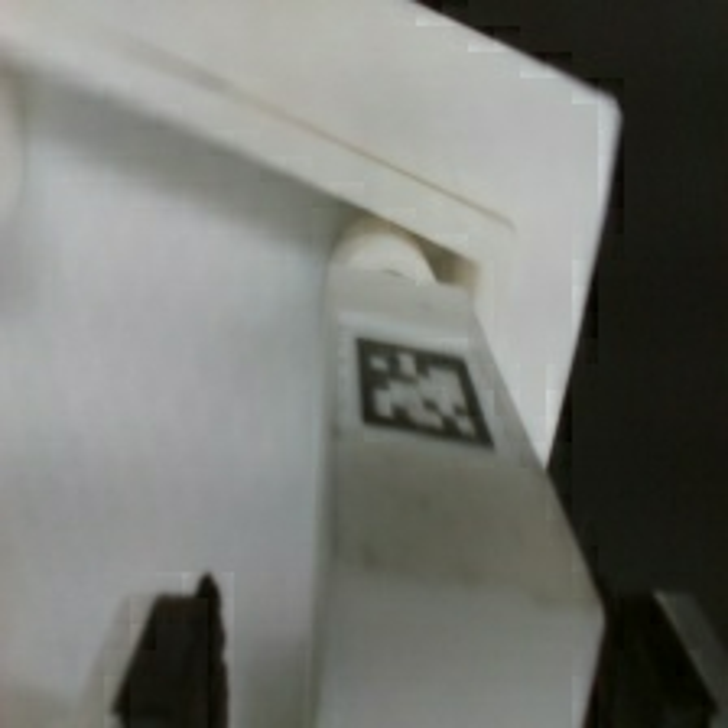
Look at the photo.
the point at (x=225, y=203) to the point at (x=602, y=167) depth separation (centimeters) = 2
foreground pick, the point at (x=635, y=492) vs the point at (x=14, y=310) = point at (x=14, y=310)
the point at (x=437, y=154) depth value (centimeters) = 12
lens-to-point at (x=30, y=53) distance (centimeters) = 11
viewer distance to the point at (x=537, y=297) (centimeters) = 13
